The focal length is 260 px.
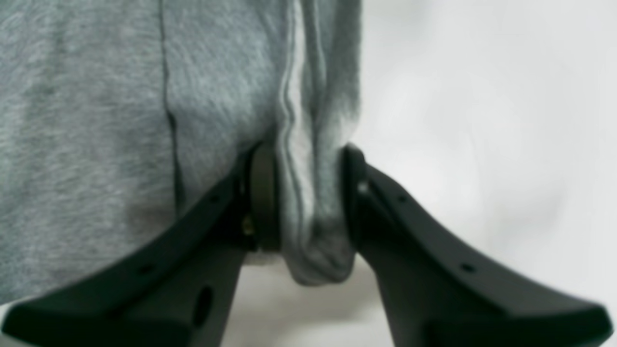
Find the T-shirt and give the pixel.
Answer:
(96,121)

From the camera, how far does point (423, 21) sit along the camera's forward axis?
0.437 feet

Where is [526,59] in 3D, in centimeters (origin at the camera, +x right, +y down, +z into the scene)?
(10.8, -5.7, 13.0)

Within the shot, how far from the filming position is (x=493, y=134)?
0.436 ft

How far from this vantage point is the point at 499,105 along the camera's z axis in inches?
5.20

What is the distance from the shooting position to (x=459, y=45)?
0.132 m

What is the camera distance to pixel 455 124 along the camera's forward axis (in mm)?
134

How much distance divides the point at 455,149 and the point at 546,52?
0.212ft

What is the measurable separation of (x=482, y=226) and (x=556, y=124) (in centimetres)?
6.2

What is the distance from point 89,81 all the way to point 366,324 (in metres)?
0.176

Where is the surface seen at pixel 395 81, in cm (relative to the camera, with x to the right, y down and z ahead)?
(4.4, -4.8, 13.6)

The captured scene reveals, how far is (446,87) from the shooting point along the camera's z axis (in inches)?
5.26

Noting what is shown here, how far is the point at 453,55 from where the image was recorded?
133mm

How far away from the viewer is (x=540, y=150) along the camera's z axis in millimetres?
132

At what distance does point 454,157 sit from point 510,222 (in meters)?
0.044
